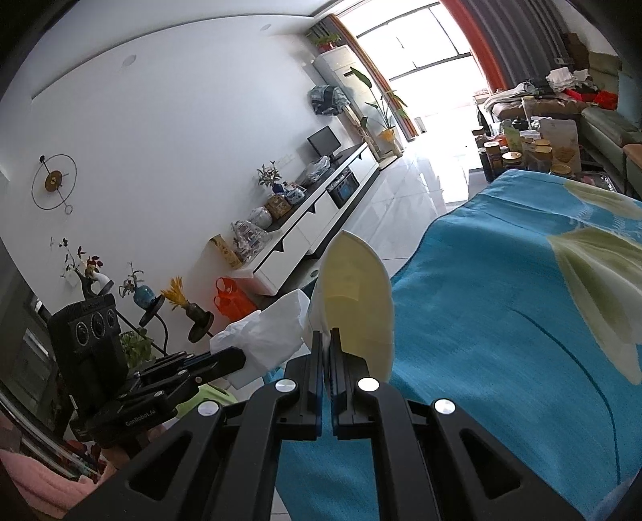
Give the 3D distance separating the point at (287,235) and the point at (135,292). (in cm) Leave out the unit.
107.7
Give me the difference in range between the point at (287,235) and the point at (512,411), the first being farther. (in cm) Leave out the unit.
160.5
What's the distance to the point at (135,292) from the camera position? (in cm) Leave out the unit.
108.5
What's the distance from my viewpoint to the point at (364,157)? (in cm) Leave out the unit.
238.5
